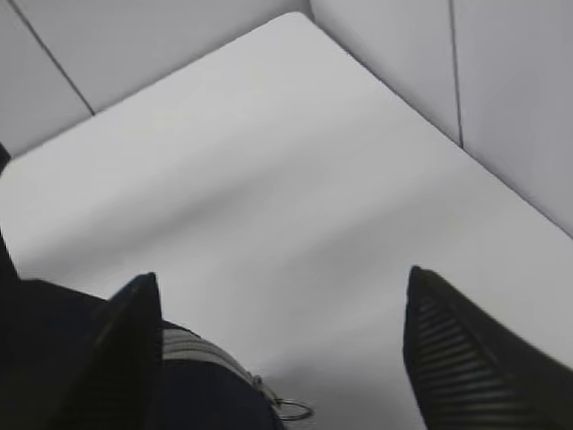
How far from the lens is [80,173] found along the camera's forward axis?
0.706m

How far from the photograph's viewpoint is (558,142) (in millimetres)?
340

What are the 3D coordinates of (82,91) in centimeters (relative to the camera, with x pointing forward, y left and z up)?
(75.3, 31.1, 18.8)

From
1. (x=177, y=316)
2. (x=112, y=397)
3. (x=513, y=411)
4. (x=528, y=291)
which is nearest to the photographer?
(x=513, y=411)

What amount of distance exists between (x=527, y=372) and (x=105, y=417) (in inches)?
2.78

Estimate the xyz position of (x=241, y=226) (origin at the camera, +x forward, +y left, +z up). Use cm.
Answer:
(50.3, 4.6, -1.2)

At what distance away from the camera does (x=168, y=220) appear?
557 millimetres

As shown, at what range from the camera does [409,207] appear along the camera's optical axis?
0.434 metres

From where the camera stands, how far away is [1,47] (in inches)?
26.65

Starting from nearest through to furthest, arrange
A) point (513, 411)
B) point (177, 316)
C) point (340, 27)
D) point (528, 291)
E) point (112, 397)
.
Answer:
1. point (513, 411)
2. point (112, 397)
3. point (528, 291)
4. point (177, 316)
5. point (340, 27)

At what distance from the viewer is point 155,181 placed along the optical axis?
24.33 inches

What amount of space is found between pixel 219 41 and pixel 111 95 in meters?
0.190

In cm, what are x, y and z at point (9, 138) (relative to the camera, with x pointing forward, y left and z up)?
(75.4, 42.2, 11.7)

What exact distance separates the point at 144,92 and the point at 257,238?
1.444 ft

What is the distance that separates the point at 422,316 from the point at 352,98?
0.493m

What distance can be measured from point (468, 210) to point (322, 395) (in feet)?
0.619

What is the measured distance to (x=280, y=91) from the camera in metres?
0.646

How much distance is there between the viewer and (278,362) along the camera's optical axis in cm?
38.6

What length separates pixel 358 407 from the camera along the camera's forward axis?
0.337 meters

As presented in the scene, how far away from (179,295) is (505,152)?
319mm

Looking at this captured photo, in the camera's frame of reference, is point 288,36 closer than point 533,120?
No

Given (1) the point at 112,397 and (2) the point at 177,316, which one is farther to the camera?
(2) the point at 177,316

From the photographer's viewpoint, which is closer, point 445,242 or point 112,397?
point 112,397
